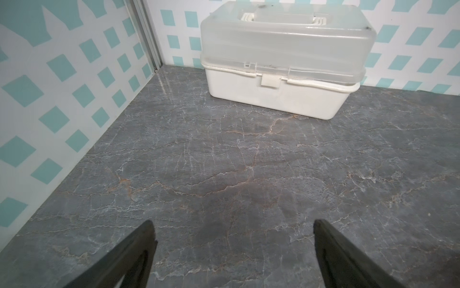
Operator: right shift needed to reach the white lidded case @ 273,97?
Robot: yes
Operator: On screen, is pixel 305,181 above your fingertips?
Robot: yes
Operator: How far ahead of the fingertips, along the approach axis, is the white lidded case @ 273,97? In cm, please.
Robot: about 22.9 centimetres
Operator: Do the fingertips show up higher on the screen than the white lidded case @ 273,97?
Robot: no
